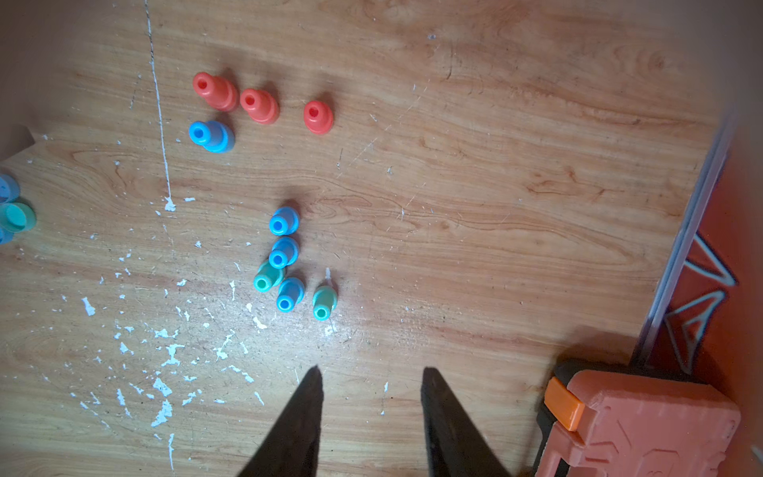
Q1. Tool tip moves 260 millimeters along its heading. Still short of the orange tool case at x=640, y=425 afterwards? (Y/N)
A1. N

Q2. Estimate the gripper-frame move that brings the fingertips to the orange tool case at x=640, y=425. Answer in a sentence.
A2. Measured from the fingertips in the gripper frame, the orange tool case at x=640, y=425 lies 276 millimeters to the right, 204 millimeters down and 105 millimeters forward.

